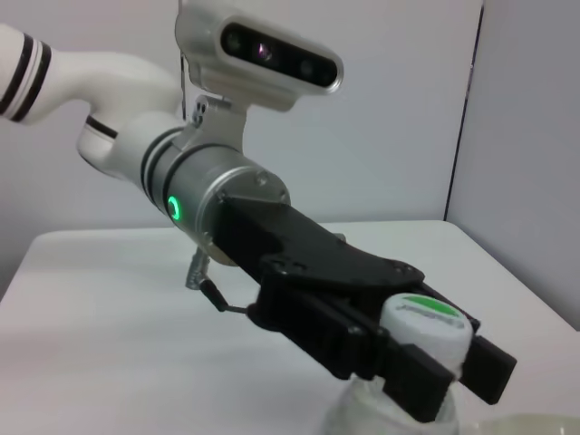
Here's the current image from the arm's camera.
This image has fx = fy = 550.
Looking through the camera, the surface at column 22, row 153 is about 0.684 m away.
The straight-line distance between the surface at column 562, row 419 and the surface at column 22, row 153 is 0.642 m.
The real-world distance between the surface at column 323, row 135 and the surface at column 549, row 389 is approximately 0.433 m.
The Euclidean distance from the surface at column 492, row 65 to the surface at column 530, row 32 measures 0.082 m.
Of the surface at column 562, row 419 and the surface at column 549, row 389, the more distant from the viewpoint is the surface at column 549, row 389.
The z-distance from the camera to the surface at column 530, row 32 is 0.673 m.
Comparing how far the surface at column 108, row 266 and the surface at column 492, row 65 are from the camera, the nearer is the surface at column 108, row 266.
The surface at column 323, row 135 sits 0.771 m from the camera.
